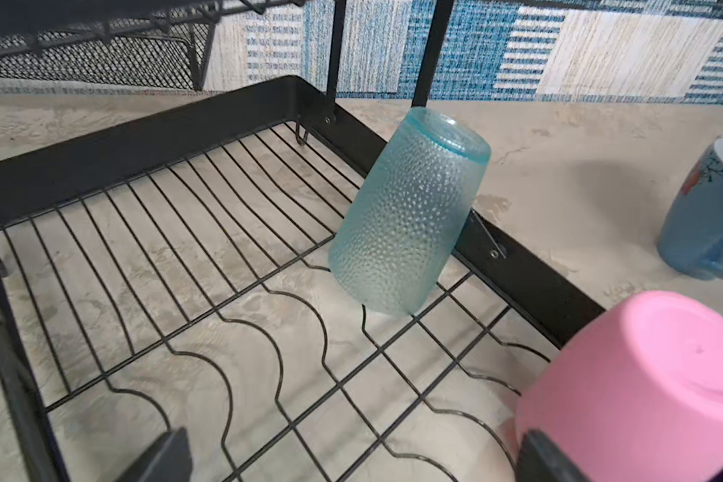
If you measured the grey-teal tumbler with a tape, what would you get along its longest side? Report lengths in mm. Just the number.
Answer: 134
If you measured from the camera, would the opaque pink cup or the grey-teal tumbler be closer?
Answer: opaque pink cup
What gripper opening do I need for the grey-teal tumbler? Report lengths in mm. Just the number.
Answer: 72
Please give distance of the grey-teal tumbler near 398,233 from the opaque pink cup near 649,399. Report lengths in mm. Just the number.
Answer: 155
